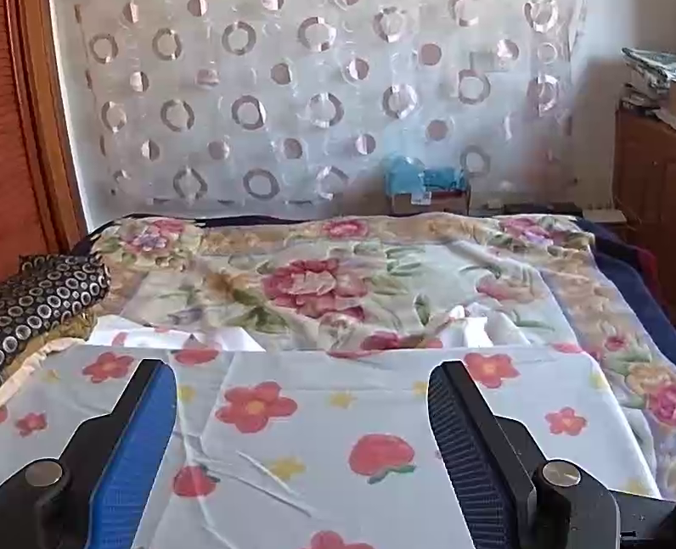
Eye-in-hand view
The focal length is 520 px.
point 215,155 or point 328,504 in front: Point 328,504
extra depth of point 320,75 over point 329,479: 1.54 m
point 492,305/point 309,40 farther from lens: Point 309,40
Euclidean distance point 157,170 to point 329,479: 2.00 m
point 157,170 z distance from camera: 2.11 m
